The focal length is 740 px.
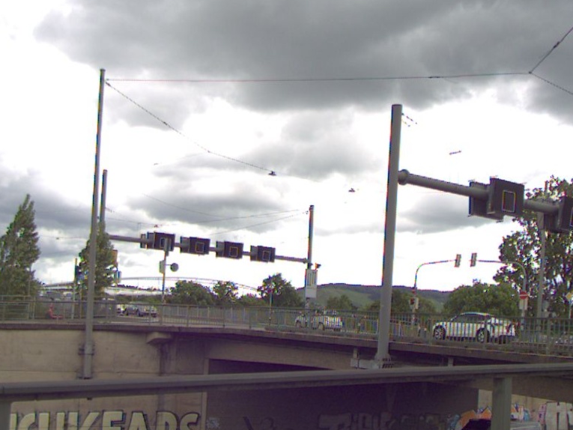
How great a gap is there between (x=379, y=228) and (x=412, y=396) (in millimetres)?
24077

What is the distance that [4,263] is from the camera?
140 feet

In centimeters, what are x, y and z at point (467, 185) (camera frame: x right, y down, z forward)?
(661, -97, 2824)

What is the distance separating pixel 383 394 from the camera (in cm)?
4508

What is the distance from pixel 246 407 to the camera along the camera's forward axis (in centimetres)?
3886

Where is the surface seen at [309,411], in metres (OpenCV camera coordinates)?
(1.31, 10.75, 41.48)

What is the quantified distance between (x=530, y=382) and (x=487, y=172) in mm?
8665

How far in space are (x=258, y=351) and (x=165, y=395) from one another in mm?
6096

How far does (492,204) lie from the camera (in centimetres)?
2838

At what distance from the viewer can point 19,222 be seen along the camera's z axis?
4364 cm

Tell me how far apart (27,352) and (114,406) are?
5119 mm

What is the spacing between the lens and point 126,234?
178 ft

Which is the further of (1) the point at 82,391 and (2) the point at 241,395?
(2) the point at 241,395

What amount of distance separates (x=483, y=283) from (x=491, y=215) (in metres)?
48.4

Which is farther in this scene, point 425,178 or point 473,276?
point 473,276

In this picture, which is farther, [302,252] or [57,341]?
[302,252]

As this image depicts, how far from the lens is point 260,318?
31630 millimetres

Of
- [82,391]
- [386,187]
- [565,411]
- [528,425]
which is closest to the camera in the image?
[386,187]

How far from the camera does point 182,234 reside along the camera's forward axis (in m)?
58.0

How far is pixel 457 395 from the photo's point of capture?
4922 cm

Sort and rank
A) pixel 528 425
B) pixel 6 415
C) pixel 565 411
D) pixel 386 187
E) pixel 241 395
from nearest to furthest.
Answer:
pixel 386 187
pixel 6 415
pixel 241 395
pixel 528 425
pixel 565 411

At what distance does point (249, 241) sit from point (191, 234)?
6.16m

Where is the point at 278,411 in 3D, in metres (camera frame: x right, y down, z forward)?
(-0.48, 10.50, 40.27)
